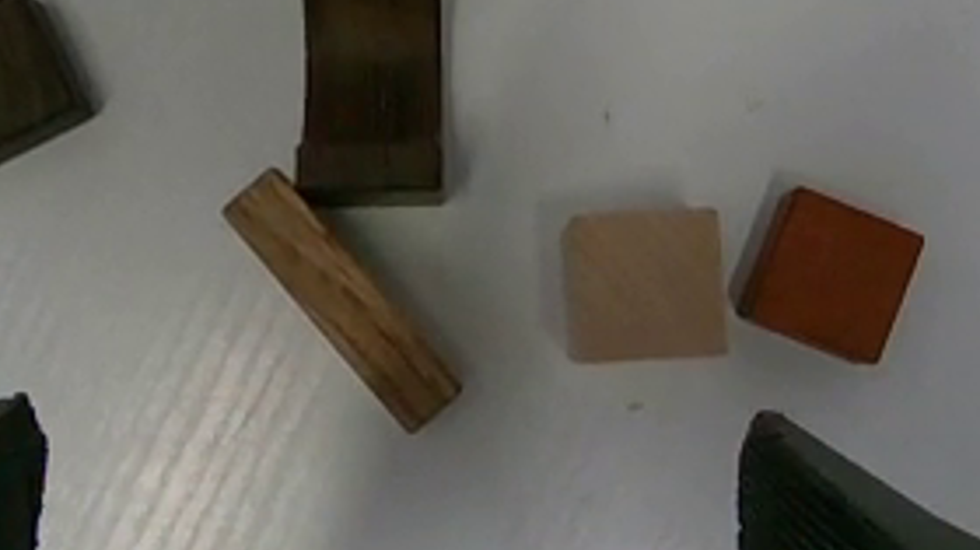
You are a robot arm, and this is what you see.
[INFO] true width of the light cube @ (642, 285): 3.2 cm
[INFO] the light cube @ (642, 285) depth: 27.6 cm
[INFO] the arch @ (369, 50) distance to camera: 29.3 cm
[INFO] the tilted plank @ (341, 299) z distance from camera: 27.5 cm
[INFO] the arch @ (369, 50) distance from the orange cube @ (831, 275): 10.9 cm
